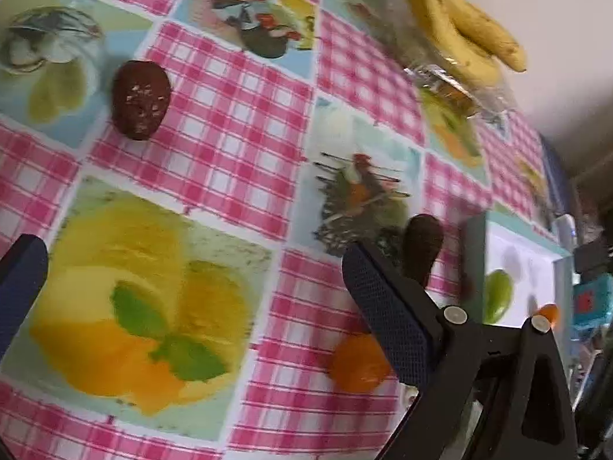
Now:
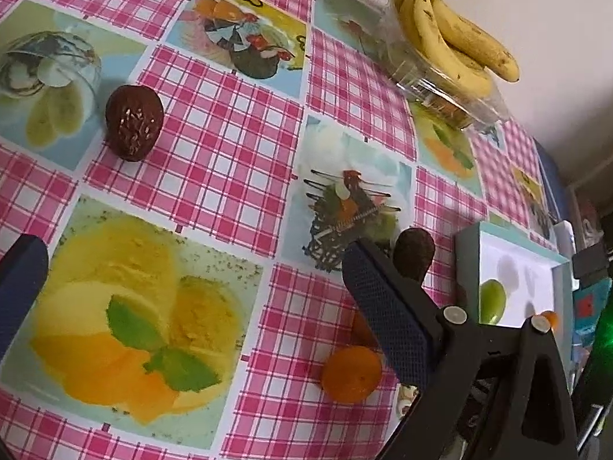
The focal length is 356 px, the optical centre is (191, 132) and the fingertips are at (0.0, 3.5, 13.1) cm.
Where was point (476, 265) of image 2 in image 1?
[482, 255]
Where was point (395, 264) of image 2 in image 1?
[405, 251]
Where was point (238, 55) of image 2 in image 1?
[247, 33]
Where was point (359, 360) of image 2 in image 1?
[369, 349]
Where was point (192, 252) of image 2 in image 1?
[201, 235]
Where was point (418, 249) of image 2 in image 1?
[427, 237]
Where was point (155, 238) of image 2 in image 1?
[162, 221]
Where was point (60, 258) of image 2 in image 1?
[63, 241]
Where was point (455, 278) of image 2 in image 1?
[463, 267]
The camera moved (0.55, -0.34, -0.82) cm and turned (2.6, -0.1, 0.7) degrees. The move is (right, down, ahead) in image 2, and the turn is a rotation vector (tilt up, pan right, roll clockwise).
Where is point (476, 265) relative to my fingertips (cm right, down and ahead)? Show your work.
Same point in image 1: (482, 255)
Lens distortion: too large to triangulate
Depth ≈ 20.3 cm
Right of the camera ≈ 23.0 cm
Down from the camera ≈ 10.8 cm
Offset = (right, down, depth) - fingertips = (23.0, 10.8, 20.3) - (0.0, 3.5, 13.1) = (23.0, 7.3, 7.2) cm
Between the fingers? no
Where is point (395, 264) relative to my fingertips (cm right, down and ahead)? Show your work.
Same point in image 1: (405, 251)
Lens distortion: too large to triangulate
Depth ≈ 20.8 cm
Right of the camera ≈ 14.4 cm
Down from the camera ≈ 9.2 cm
Offset = (right, down, depth) - fingertips = (14.4, 9.2, 20.8) - (0.0, 3.5, 13.1) = (14.4, 5.7, 7.7) cm
Between the fingers? no
